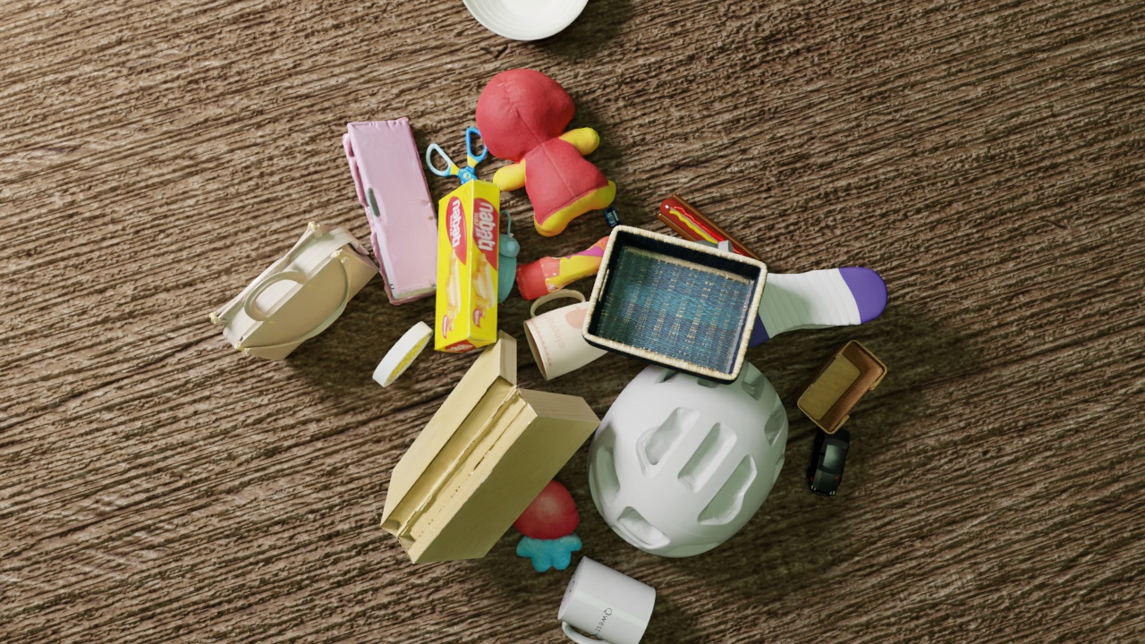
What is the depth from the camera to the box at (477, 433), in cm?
97.4
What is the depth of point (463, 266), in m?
0.992
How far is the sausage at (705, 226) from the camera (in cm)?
107.1
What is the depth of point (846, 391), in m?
1.026
